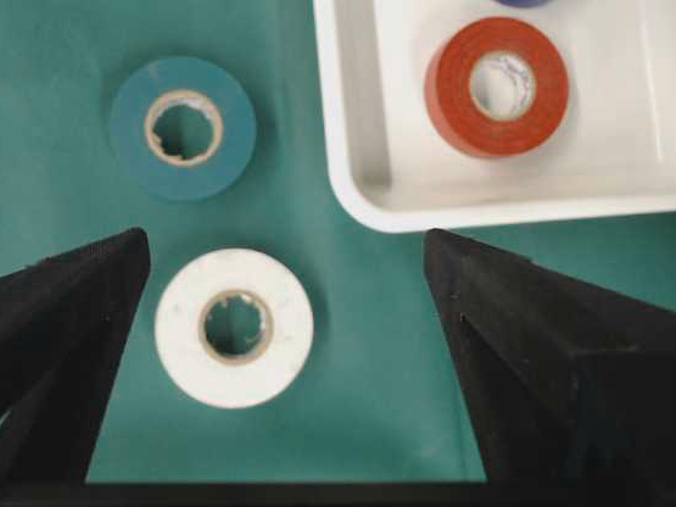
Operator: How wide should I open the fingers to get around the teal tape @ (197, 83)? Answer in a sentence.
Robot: I'd say 70 millimetres.
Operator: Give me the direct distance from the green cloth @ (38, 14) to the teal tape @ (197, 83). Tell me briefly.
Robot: Straight line: 86 millimetres.
